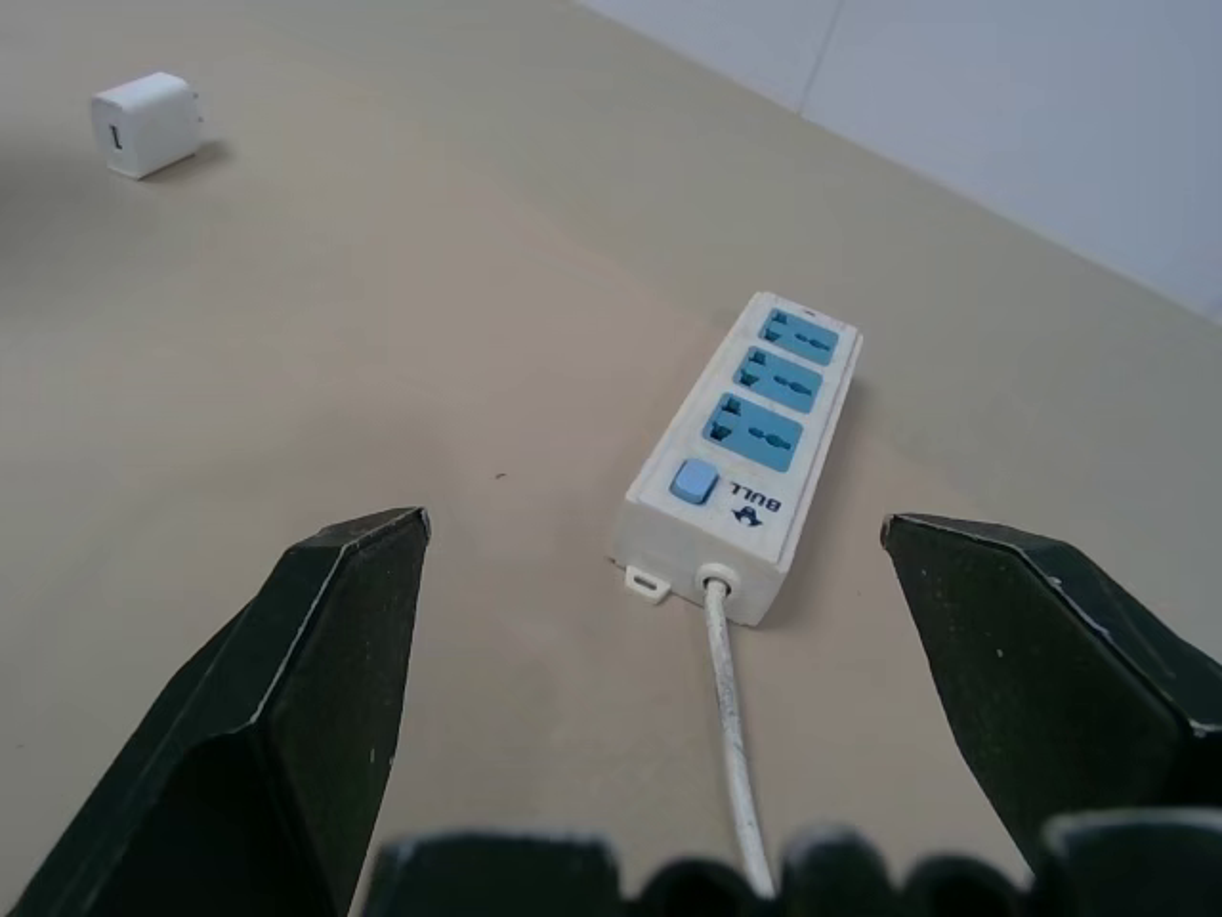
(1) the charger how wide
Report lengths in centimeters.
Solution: 4.8 cm.
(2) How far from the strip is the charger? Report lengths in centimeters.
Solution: 31.8 cm.
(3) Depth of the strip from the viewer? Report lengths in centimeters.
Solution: 26.4 cm.
